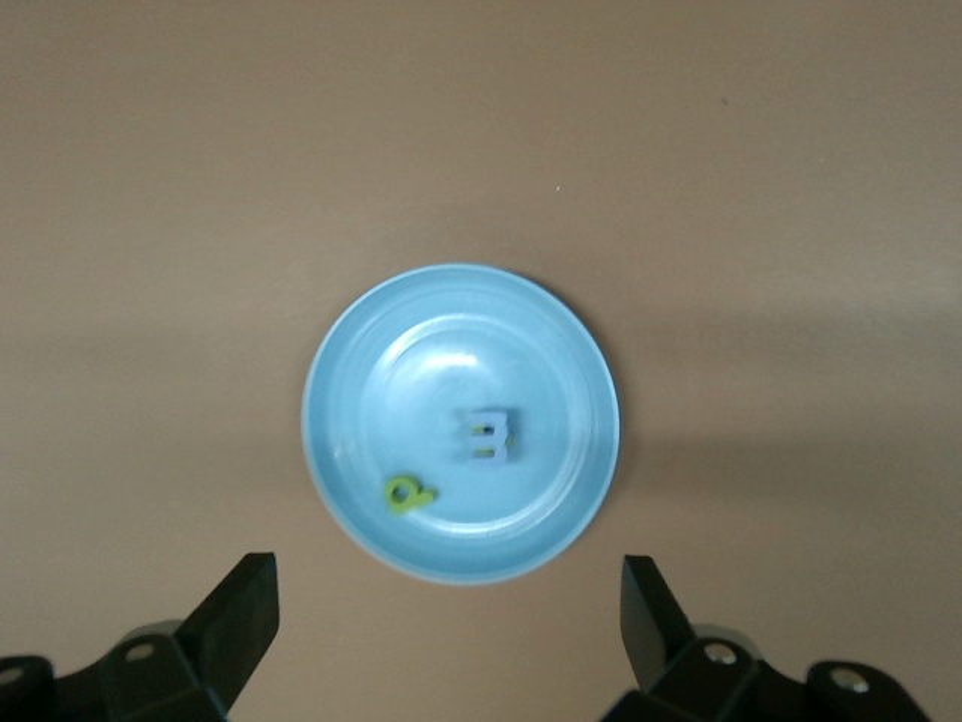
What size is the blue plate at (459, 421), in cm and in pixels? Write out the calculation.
Physical size ≈ 19.9 cm
Edge pixels: (460, 265), (460, 582)
Size in the image = 582 - 265 = 317 px
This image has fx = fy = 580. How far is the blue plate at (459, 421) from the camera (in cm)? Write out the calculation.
Distance = focal length × physical size / size in the image = 580 × 19.9 / 317 = 36.4 cm
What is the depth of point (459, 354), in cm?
37.9
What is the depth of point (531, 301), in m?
0.358
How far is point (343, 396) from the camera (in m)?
0.386
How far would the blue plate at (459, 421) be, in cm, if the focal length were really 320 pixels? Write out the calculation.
Distance = focal length × physical size / size in the image = 320 × 19.9 / 317 = 20.1 cm
